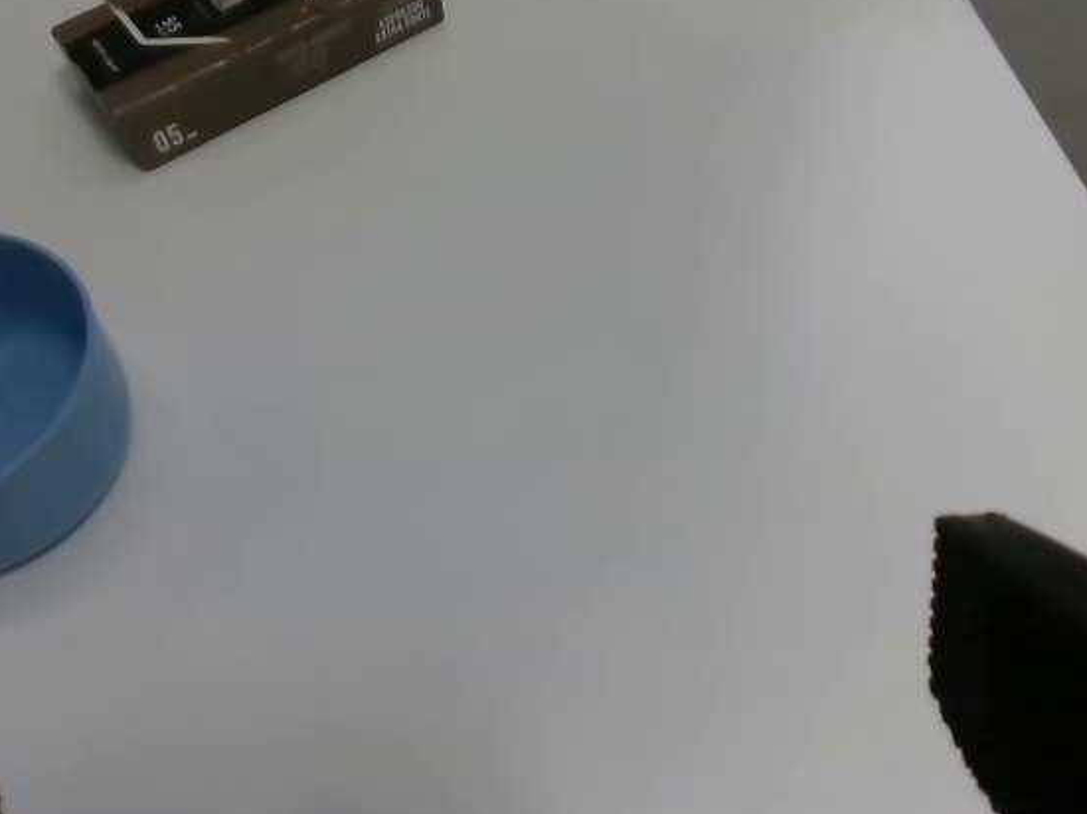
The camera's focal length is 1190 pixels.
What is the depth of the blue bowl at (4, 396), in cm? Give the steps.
Physical size ~ 10.2 cm
Edge pixels: (33, 244), (33, 560)
Size in pixels = 560 - 244 = 316 px
Distance from the camera = focal length * physical size / size in pixels = 1190 * 10.2 / 316 = 38.4 cm
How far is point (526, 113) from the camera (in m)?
0.502
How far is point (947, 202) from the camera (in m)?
0.455
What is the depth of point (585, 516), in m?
0.381
